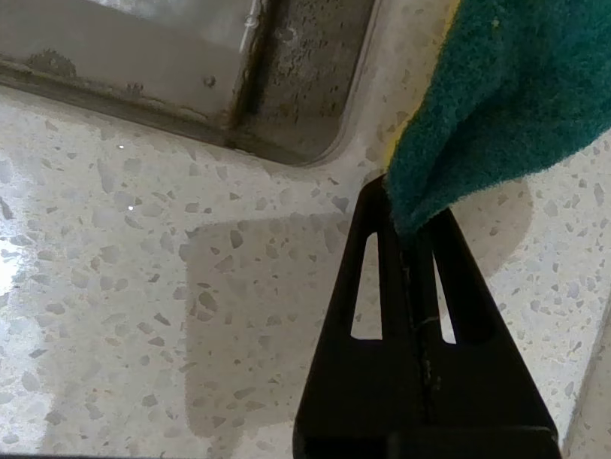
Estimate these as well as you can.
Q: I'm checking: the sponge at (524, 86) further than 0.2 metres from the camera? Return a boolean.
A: false
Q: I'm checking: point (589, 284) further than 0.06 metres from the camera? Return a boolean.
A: true
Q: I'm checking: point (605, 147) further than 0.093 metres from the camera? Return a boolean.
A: true
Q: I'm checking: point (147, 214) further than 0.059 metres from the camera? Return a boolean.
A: true
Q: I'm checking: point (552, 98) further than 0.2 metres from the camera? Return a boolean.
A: false
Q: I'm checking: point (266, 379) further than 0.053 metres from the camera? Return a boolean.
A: true
